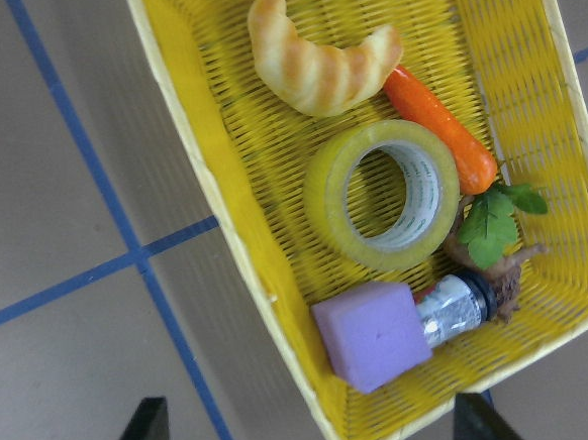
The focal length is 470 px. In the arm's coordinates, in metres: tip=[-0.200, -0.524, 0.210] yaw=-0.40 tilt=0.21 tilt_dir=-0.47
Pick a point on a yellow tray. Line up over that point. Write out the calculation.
Yellow tray: at (205, 153)
Where the gripper would land: (232, 281)
Error right in the image ≈ -0.025 m
Error up in the image ≈ 0.093 m
Image right, in the arm's axes = (cos(yaw), sin(yaw)) = (cos(-0.40), sin(-0.40)) = (0.921, -0.389)
Image up, in the arm's axes = (-sin(yaw), cos(yaw)) = (0.389, 0.921)
Move = error right × image right + error up × image up = -0.025 × (0.921, -0.389) + 0.093 × (0.389, 0.921) = (0.013, 0.095) m
New position = tip + move = (-0.200, -0.524) + (0.013, 0.095) = (-0.187, -0.429) m
Length of the move = √(0.013² + 0.095²) = 0.096 m
Lined up to begin with (within 0.02 m)? 0.096 ≥ 0.02, so no
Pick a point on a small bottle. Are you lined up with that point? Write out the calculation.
Small bottle: at (453, 306)
Where the gripper would land: (232, 281)
Error right in the image ≈ 0.158 m
Error up in the image ≈ -0.017 m
Image right, in the arm's axes = (cos(yaw), sin(yaw)) = (cos(-0.40), sin(-0.40)) = (0.921, -0.389)
Image up, in the arm's axes = (-sin(yaw), cos(yaw)) = (0.389, 0.921)
Move = error right × image right + error up × image up = 0.158 × (0.921, -0.389) + (-0.017) × (0.389, 0.921) = (0.139, -0.077) m
New position = tip + move = (-0.200, -0.524) + (0.139, -0.077) = (-0.061, -0.601) m
Length of the move = √(0.139² + (-0.077)²) = 0.159 m
Lined up (within 0.02 m)? 0.159 ≥ 0.02, so no
